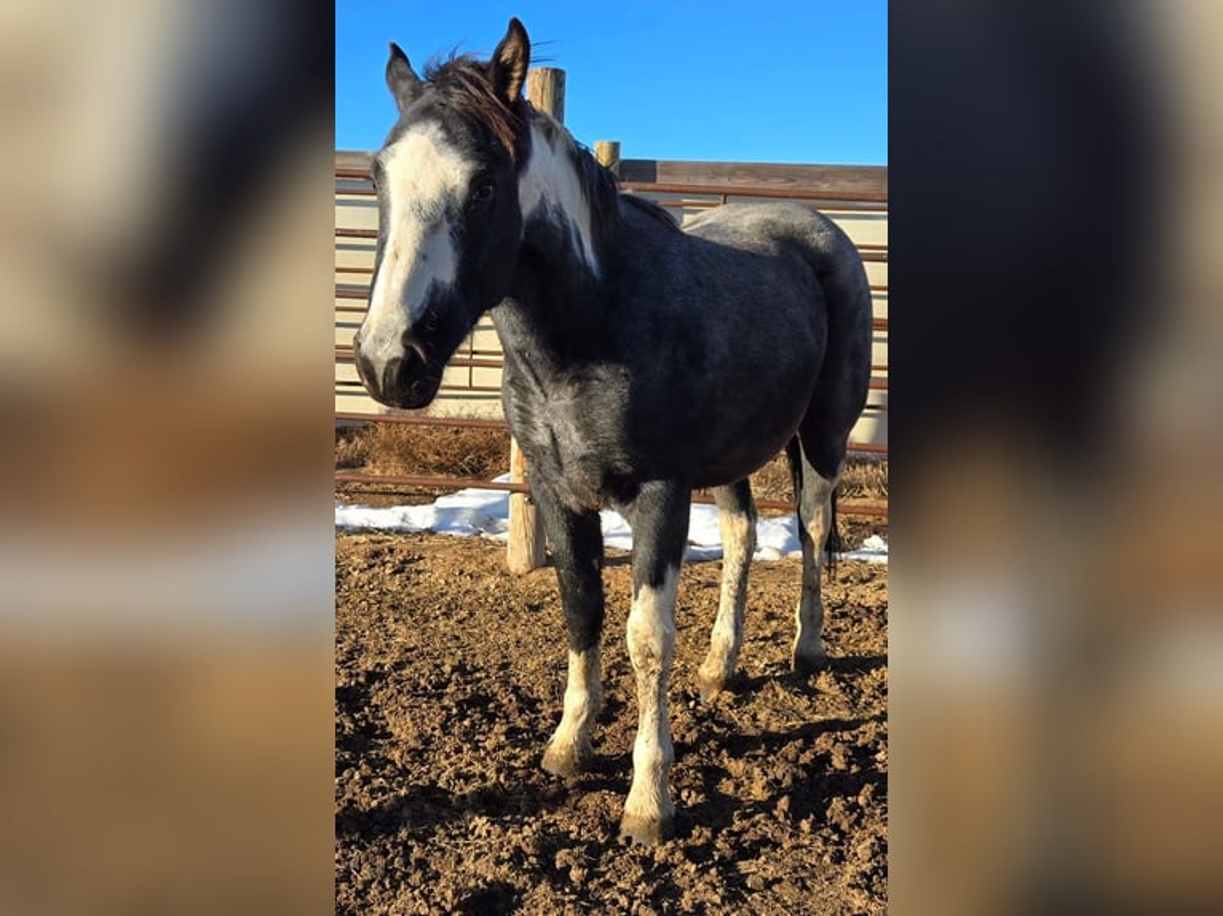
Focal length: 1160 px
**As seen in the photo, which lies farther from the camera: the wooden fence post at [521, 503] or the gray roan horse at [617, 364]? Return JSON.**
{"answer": "wooden fence post"}

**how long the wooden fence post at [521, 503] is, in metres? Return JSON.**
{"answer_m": 2.02}

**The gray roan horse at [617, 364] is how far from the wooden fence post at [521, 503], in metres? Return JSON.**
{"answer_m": 2.09}

